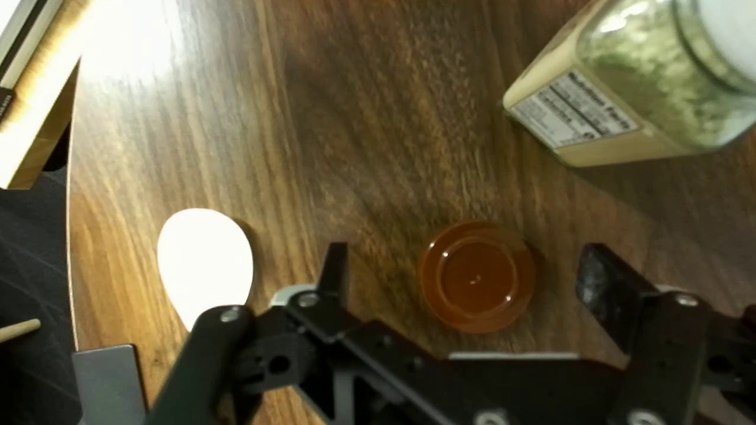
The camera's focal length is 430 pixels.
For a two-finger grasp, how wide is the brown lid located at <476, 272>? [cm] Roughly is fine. 4 cm
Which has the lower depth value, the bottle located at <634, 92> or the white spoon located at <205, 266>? the bottle
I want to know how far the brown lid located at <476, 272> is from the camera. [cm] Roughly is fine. 17 cm
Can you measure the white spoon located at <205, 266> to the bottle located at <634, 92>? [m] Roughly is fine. 0.15 m
